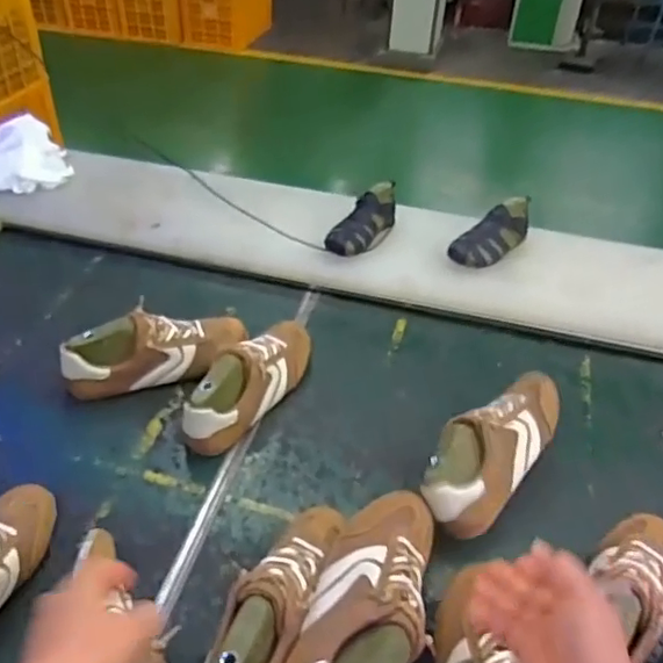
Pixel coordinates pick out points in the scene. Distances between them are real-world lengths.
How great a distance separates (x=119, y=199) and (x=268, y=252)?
0.318m

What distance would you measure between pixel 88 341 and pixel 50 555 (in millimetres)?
266

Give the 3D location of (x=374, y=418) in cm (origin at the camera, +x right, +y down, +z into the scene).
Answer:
(5.7, 11.6, 87.9)

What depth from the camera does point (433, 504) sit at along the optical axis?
70.4cm

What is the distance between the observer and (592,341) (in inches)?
39.94

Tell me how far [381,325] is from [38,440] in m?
0.515

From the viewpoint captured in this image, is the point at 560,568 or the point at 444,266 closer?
the point at 560,568

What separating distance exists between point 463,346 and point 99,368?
1.709ft

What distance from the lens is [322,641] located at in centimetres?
56.8

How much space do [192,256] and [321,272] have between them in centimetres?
21.8

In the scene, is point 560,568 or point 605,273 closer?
point 560,568

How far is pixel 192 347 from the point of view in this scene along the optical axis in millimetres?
897

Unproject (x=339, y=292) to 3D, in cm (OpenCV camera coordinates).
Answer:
(1.3, -6.4, 108.3)

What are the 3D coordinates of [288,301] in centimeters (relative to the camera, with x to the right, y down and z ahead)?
(-7.0, -4.8, 106.5)

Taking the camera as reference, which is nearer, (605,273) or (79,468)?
(79,468)

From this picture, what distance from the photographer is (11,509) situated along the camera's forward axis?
67.3cm

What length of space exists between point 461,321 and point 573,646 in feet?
2.245

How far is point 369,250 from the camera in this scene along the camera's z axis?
3.624 feet

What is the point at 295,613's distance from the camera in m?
0.587

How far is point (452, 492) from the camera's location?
696mm

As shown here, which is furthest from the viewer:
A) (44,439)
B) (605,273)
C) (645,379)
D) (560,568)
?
(605,273)

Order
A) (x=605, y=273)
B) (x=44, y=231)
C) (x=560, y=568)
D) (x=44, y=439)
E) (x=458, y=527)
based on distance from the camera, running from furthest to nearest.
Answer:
(x=44, y=231) → (x=605, y=273) → (x=44, y=439) → (x=458, y=527) → (x=560, y=568)

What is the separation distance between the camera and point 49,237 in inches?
45.67
